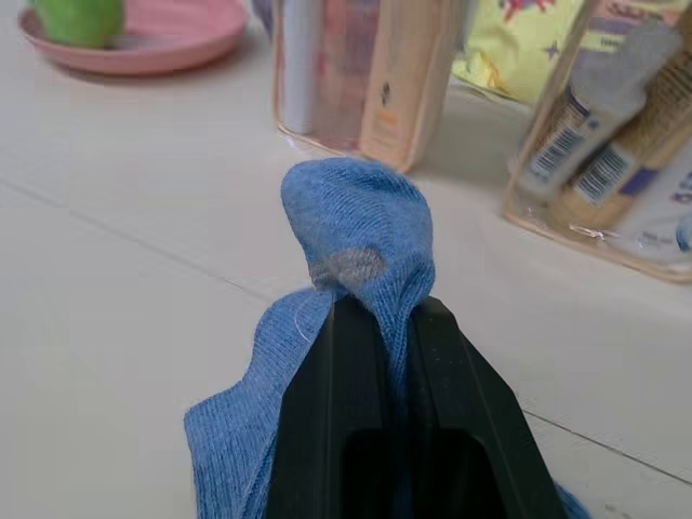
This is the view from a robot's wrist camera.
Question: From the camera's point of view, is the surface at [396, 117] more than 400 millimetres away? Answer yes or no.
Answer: no

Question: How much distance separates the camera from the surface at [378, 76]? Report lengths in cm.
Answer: 25.0 centimetres

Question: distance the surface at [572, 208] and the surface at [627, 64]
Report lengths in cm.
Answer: 8.0 centimetres

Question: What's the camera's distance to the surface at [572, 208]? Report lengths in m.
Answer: 0.238 metres

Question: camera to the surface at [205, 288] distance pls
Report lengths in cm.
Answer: 20.6 centimetres

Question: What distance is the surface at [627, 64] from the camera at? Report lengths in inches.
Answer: 7.2 inches

